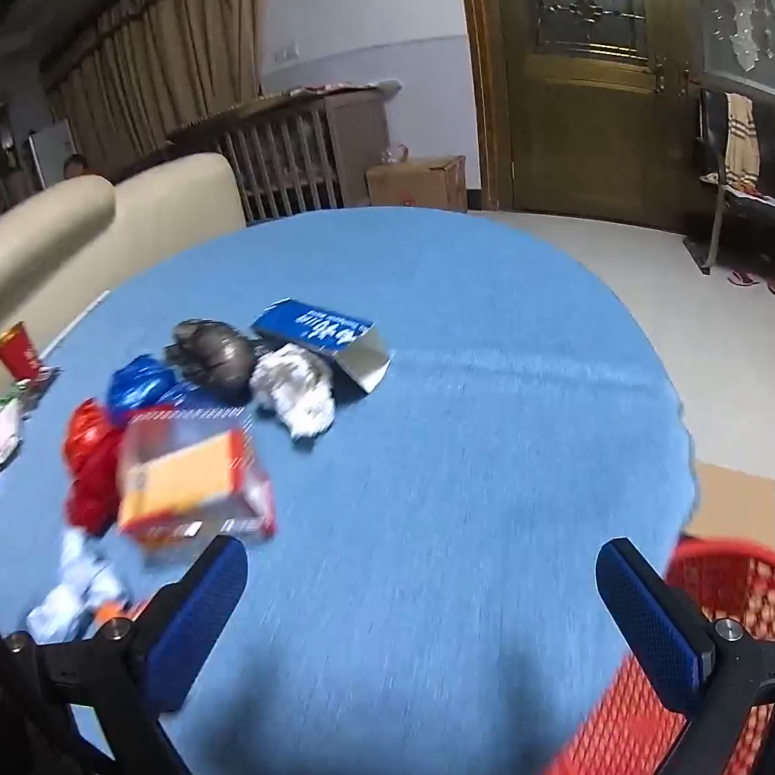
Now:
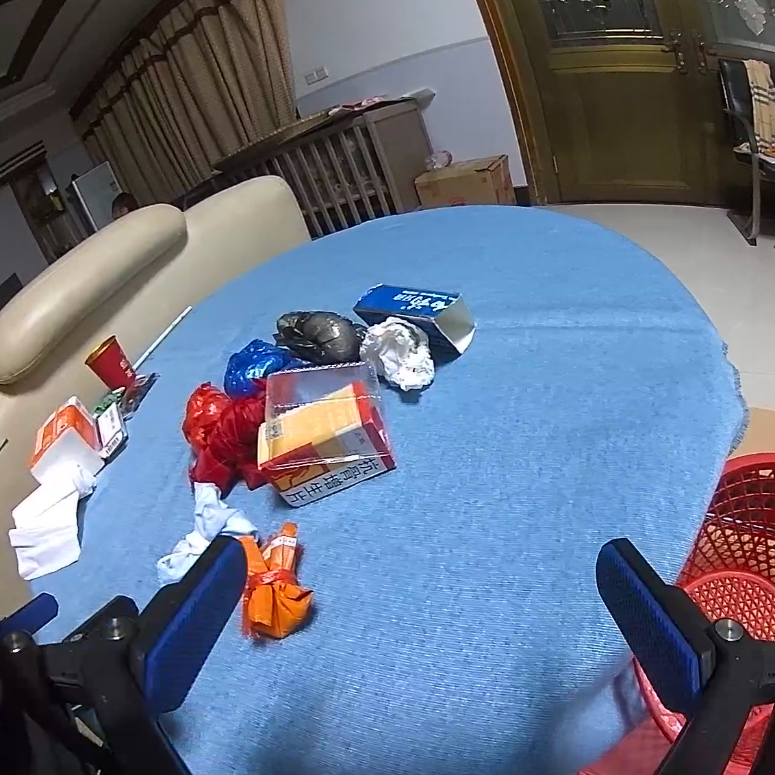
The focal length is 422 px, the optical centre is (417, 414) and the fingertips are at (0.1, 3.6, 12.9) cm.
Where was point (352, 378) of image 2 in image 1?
[231, 426]
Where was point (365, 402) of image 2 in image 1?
[237, 466]
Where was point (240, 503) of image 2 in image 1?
[113, 553]
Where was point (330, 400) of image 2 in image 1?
[203, 452]
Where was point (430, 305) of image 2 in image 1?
[336, 334]
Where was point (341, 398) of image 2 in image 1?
[215, 453]
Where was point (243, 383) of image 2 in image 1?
[121, 411]
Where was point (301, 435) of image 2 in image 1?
[166, 494]
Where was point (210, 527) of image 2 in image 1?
[77, 584]
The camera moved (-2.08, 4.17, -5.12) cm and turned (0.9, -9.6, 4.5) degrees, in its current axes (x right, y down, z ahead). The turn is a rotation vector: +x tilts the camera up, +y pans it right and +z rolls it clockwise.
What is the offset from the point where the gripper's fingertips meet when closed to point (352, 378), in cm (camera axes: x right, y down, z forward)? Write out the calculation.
Same point in image 1: (231, 426)
Lens distortion: small
Corrected for the turn = (231, 426) rotated by (-0.9, 9.6, -4.5) degrees = (312, 443)
Shift in y = 443 - 378 = 65 px
Pixels from centre = 443 - 414 = 29 px
Depth = (focal length · move down - pixels from centre · move ahead) / shift = (422 · 4.17 - 29 · (-5.12)) / 65 = (1759.74 - (-148.48)) / 65 = 1908.22 / 65 = 29.4 cm
Right of the camera = (x - centre x) · depth / focal length = (352 - 417) · 29.4 / 422 = -4.5 cm
Down from the camera = (y - centre y) · depth / focal length = (378 - 414) · 29.4 / 422 = -2.5 cm
From the fingertips = (right, down, depth) - fingertips = (-4.5, -2.5, 29.4) - (0.1, 3.6, 12.9) = (-4.6, -6.1, 16.5) cm
Between the fingers? no
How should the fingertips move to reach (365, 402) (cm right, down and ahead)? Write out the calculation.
Same point in image 1: (237, 466)
Lens distortion: small
Corrected for the turn = (237, 466) rotated by (-0.9, 9.6, -4.5) degrees = (320, 480)
Shift in y = 480 - 402 = 78 px
Pixels from centre = 480 - 414 = 66 px
Depth = (focal length · move down - pixels from centre · move ahead) / shift = (422 · 4.17 - 66 · (-5.12)) / 78 = (1759.74 - (-337.92)) / 78 = 2097.66 / 78 = 26.9 cm
Right of the camera = (x - centre x) · depth / focal length = (365 - 417) · 26.9 / 422 = -3.3 cm
Down from the camera = (y - centre y) · depth / focal length = (402 - 414) · 26.9 / 422 = -0.8 cm
From the fingertips = (right, down, depth) - fingertips = (-3.3, -0.8, 26.9) - (0.1, 3.6, 12.9) = (-3.4, -4.4, 14.0) cm
Between the fingers? no
